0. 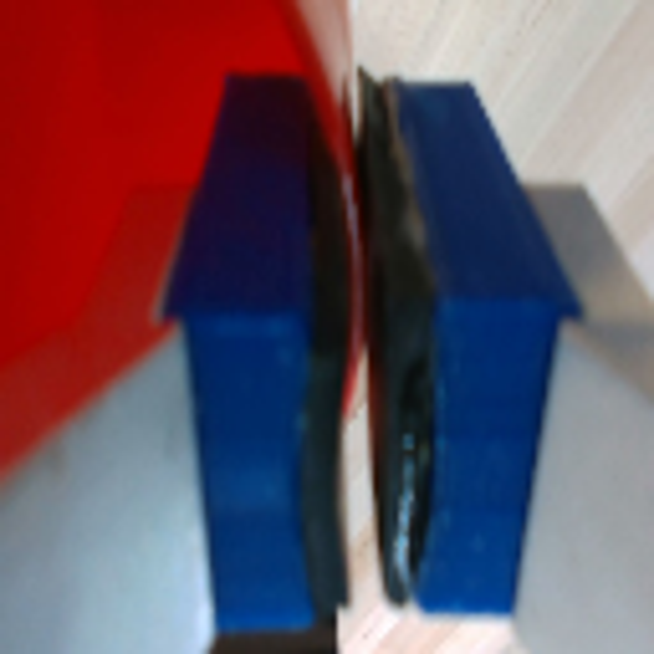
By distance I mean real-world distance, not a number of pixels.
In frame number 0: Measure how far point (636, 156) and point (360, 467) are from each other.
around 26.5 cm

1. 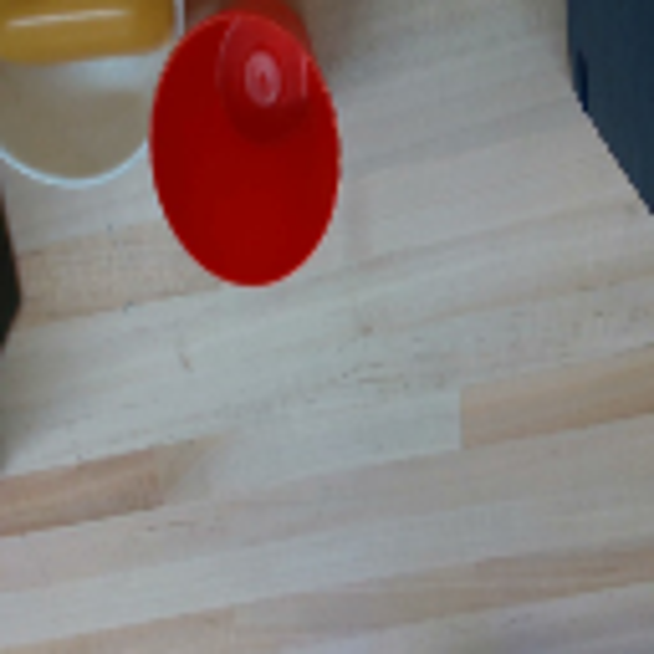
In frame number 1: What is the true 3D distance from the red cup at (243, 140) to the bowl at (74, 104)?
around 9.1 cm

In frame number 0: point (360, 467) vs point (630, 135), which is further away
point (360, 467)

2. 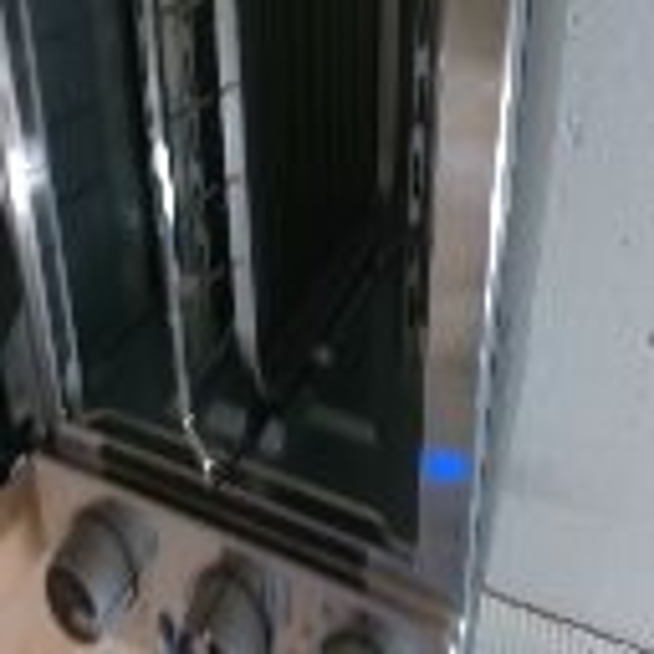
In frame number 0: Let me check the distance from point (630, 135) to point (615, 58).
around 4.1 cm

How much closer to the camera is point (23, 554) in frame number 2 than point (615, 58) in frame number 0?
6.3 cm

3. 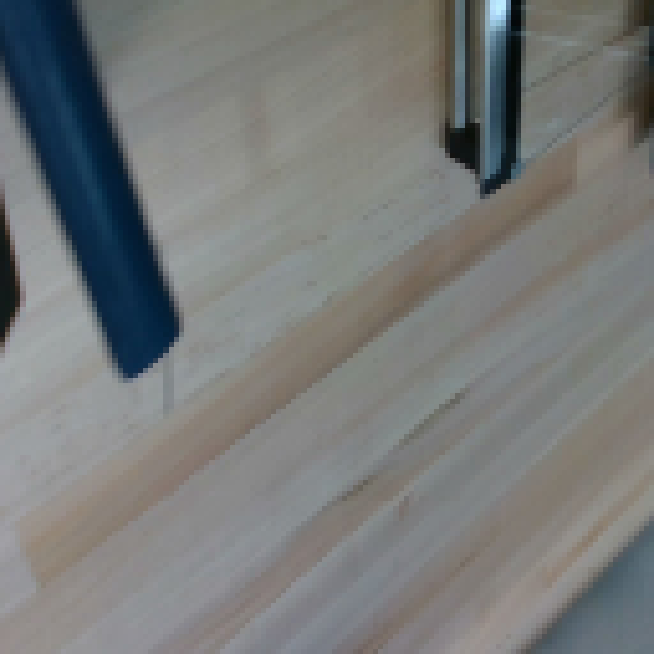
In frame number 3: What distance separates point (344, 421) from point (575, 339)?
around 23.7 cm

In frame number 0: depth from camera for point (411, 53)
around 36.4 cm

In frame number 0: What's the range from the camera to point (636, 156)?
around 39.3 cm

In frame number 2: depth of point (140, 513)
around 26.8 cm

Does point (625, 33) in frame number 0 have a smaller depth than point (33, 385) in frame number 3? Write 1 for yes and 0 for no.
0

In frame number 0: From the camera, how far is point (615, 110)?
around 37.9 cm

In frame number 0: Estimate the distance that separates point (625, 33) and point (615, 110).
around 3.4 cm

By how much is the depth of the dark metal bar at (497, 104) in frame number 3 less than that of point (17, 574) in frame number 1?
7.7 cm

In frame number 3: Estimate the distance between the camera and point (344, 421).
around 41.8 cm

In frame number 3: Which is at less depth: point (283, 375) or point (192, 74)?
point (192, 74)

